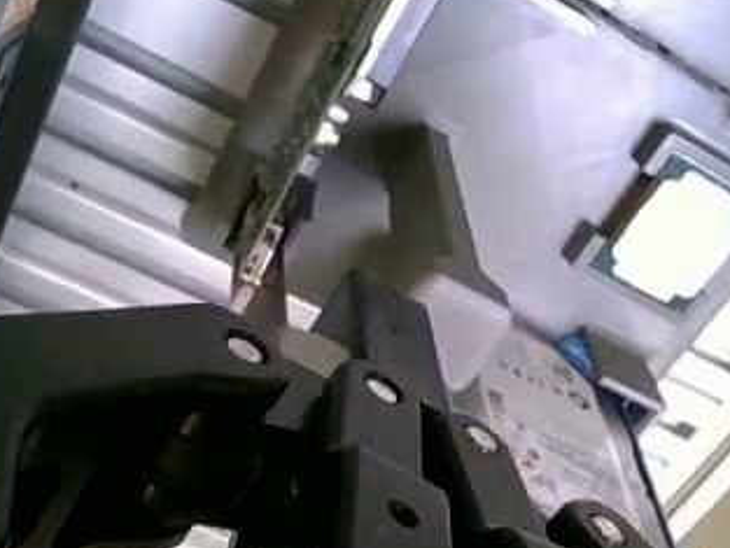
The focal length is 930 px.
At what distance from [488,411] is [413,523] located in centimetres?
23.1

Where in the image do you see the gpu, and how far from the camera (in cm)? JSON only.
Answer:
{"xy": [402, 1], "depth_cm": 26.6}

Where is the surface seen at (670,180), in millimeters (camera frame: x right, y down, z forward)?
(115, -35, 355)

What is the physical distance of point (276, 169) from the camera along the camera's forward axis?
0.312 metres

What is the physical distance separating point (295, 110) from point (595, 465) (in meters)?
0.164

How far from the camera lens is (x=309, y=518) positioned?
0.095 m

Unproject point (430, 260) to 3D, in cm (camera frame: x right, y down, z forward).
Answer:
(1.7, -0.3, 24.3)

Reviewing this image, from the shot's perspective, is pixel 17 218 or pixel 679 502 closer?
pixel 17 218

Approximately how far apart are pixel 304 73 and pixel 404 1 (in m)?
0.088

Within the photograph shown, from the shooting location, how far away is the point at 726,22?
344 mm

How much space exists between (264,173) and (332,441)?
9.13 inches

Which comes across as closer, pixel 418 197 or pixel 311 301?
pixel 418 197

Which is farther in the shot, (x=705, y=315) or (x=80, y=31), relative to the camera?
(x=705, y=315)

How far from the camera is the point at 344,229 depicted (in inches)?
14.85

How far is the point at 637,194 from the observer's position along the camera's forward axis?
37.1 centimetres

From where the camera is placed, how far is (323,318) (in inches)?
6.25

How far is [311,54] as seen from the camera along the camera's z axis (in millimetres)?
345

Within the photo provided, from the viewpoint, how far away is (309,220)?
0.347 metres
